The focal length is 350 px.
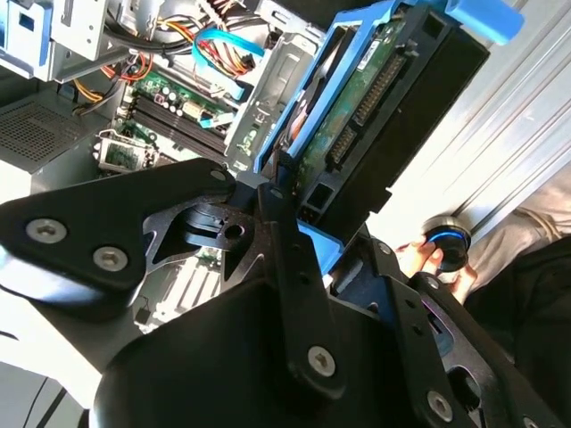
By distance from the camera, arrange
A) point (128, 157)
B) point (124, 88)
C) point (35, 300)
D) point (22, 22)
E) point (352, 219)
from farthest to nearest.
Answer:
point (128, 157)
point (124, 88)
point (22, 22)
point (352, 219)
point (35, 300)

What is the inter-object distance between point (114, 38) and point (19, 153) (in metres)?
0.154

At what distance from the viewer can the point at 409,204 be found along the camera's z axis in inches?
19.24

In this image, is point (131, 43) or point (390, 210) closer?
point (131, 43)

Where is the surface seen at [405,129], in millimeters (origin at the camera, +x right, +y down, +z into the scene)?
(38, -26, 110)

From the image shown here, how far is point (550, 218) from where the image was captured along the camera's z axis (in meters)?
0.693

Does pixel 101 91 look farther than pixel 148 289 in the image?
No

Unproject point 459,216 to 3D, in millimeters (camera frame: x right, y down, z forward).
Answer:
(243, 5, 487)

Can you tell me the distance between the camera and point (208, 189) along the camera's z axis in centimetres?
10.6

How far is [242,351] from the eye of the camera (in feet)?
0.221

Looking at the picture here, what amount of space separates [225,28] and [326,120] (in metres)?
0.231

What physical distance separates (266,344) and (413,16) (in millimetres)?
99

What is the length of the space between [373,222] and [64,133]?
412 mm

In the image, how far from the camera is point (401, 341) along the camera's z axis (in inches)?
3.17

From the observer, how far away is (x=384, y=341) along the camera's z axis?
0.087 meters

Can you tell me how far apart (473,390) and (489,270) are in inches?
30.64

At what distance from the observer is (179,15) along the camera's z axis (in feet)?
1.207

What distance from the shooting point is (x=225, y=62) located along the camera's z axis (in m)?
0.343

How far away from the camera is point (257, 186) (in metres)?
0.123

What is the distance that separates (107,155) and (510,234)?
75.6cm

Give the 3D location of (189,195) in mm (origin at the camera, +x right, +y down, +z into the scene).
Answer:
(-27, -5, 99)

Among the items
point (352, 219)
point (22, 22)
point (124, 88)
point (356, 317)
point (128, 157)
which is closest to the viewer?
point (356, 317)

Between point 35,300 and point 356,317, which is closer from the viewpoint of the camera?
point 35,300
